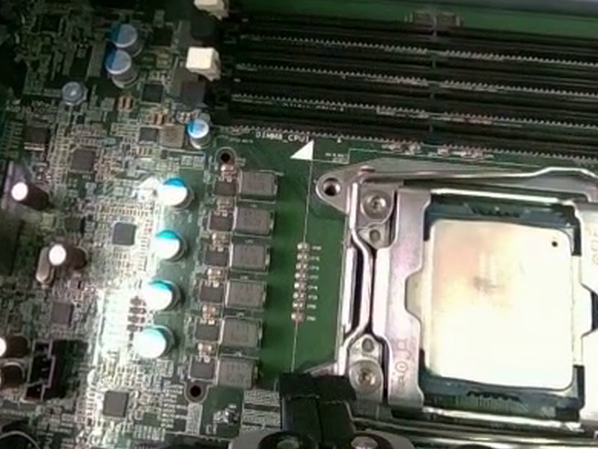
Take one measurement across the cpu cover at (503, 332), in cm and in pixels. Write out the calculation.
Physical size ≈ 6.8 cm
Edges: (499, 423), (512, 171)
Apparent size = √((512 − 499)² + (423 − 171)²) = 252 px
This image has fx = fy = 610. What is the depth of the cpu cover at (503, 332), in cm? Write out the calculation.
Depth = focal length × physical size ÷ apparent size = 610 × 6.8 ÷ 252 = 16.5 cm
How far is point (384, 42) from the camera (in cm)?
18.6
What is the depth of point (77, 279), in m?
0.174
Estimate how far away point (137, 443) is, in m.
0.162
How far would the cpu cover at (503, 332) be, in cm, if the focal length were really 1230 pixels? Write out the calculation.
Depth = focal length × physical size ÷ apparent size = 1230 × 6.8 ÷ 252 = 33.2 cm
